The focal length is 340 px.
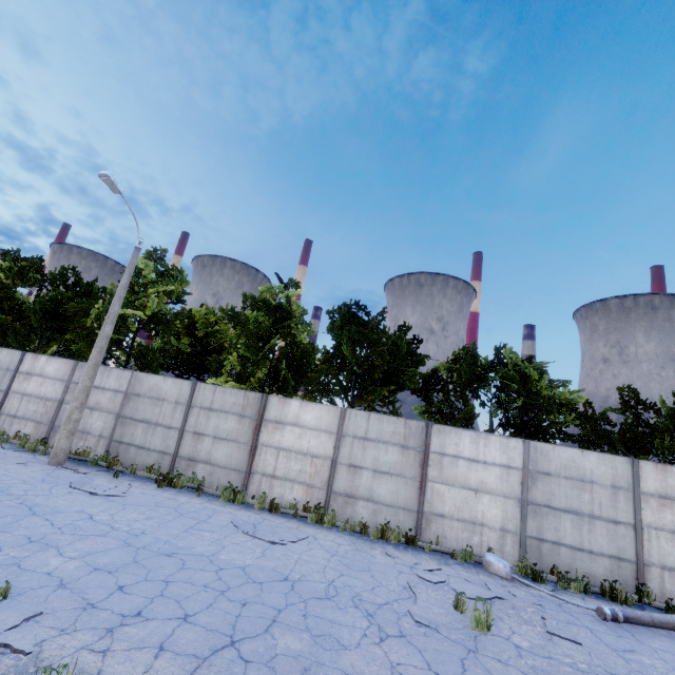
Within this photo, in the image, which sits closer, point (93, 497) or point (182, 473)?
point (93, 497)

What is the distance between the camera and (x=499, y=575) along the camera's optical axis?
896 centimetres

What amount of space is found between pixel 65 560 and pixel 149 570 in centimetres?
135

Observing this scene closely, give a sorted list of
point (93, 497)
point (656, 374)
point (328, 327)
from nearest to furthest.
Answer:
point (93, 497) → point (328, 327) → point (656, 374)

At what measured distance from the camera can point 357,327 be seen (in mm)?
16688

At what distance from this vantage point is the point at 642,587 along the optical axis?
932cm

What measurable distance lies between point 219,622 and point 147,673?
1.25m

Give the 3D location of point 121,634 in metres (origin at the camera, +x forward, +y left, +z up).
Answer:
(4.25, 2.71, -3.74)

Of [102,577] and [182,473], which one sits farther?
[182,473]

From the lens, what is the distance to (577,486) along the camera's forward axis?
10312 millimetres

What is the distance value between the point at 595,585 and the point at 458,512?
13.0 feet

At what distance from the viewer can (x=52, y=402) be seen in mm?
14516

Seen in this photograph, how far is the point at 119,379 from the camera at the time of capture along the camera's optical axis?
14266 mm

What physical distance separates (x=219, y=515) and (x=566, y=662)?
827 cm

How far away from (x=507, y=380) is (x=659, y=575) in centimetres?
796

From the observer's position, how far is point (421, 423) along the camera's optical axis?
11.6m

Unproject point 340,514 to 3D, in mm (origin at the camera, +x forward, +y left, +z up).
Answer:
(11250, -88, -5889)

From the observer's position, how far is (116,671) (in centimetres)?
368

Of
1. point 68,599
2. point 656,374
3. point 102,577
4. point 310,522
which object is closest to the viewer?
point 68,599

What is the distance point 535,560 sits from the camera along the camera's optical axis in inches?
392

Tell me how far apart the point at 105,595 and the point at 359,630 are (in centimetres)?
386

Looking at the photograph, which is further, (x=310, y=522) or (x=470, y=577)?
(x=310, y=522)

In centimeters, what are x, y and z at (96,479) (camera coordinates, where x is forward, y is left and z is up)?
(1095, 782, -460)
